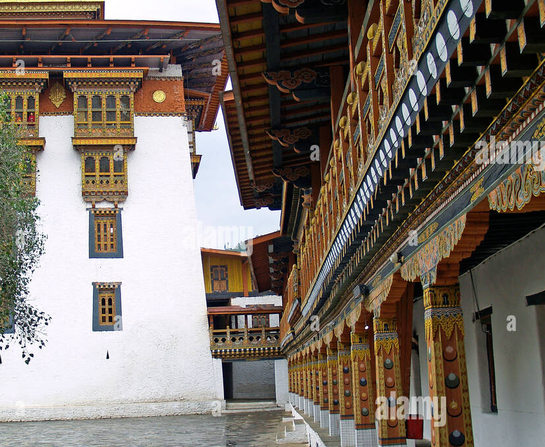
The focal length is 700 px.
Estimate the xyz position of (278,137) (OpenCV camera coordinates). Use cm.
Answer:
(9, -137, 1134)

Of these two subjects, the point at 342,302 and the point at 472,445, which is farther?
the point at 342,302

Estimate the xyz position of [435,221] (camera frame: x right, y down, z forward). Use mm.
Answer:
(1153, -11, 5106)

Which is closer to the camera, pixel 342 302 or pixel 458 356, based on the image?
pixel 458 356

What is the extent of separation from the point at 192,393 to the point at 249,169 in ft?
53.8

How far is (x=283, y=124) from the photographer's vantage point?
1143 cm

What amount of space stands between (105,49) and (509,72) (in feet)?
94.1

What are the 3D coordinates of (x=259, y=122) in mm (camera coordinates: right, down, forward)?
(-222, -1602, 11296)

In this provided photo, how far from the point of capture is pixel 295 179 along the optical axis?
1372 cm

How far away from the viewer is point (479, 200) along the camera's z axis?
4022mm

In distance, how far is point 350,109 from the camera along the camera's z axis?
718 cm

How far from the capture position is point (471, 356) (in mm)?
9675

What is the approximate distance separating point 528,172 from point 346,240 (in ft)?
14.2

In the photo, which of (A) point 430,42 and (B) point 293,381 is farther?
(B) point 293,381

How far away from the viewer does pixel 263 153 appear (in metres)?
13.6

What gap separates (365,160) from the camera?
5.93 m

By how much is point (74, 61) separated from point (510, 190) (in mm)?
27847

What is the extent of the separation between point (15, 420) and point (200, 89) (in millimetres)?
17252

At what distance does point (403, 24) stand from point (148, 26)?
2592cm

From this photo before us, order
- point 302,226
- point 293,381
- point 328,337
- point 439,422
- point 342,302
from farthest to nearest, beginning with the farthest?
point 293,381, point 302,226, point 328,337, point 342,302, point 439,422

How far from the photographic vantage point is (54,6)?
3008 cm

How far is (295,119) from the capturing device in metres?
11.3

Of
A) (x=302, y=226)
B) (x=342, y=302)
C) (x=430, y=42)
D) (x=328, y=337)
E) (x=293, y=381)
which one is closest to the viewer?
(x=430, y=42)
